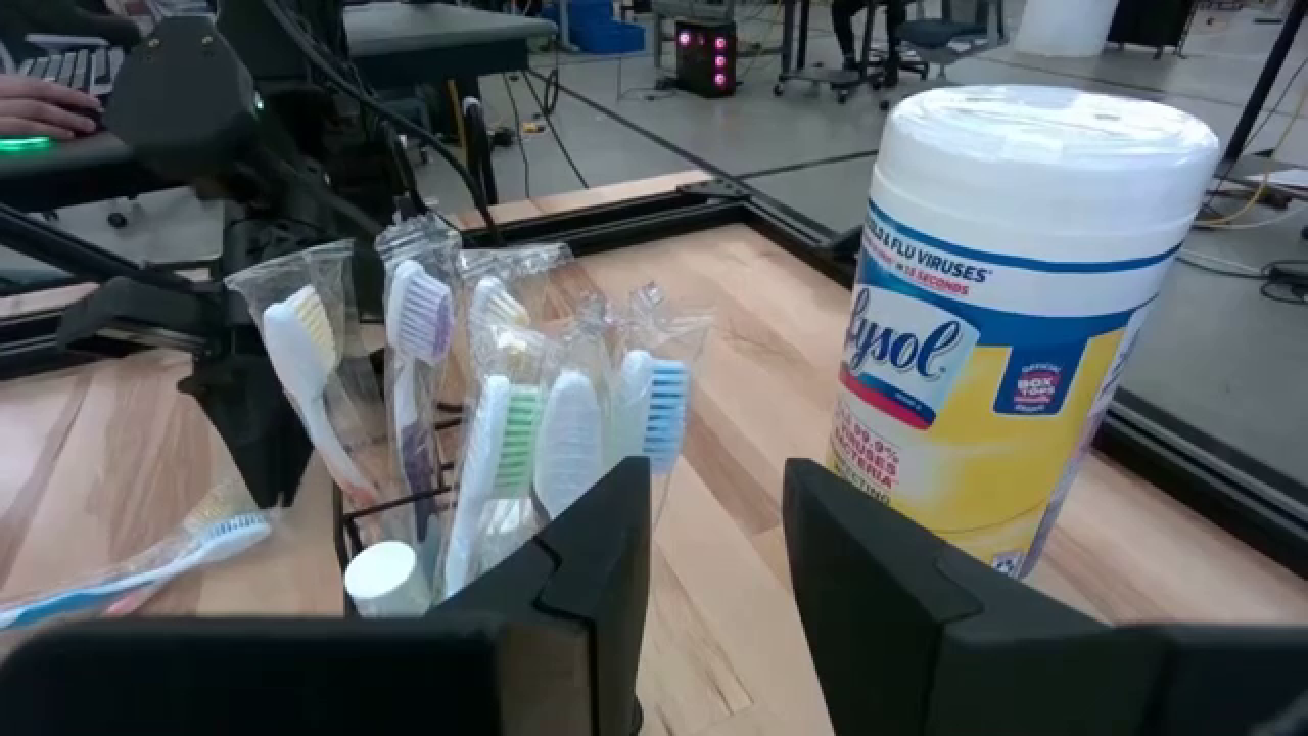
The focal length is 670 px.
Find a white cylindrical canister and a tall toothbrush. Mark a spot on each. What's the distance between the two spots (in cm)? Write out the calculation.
White cylindrical canister: pixel (1043, 180), depth ≈ 19.9 cm
Tall toothbrush: pixel (419, 305), depth ≈ 18.7 cm
Difference in the image plane ≈ 18.8 cm
Depth difference = 19.9 − 18.7 = 1.2 cm
Total distance = √(difference in the image plane² + depth difference²) = √(18.8² + 1.2²) = 18.8 cm
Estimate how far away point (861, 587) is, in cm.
7.3
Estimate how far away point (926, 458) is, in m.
0.265
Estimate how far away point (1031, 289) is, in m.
0.213
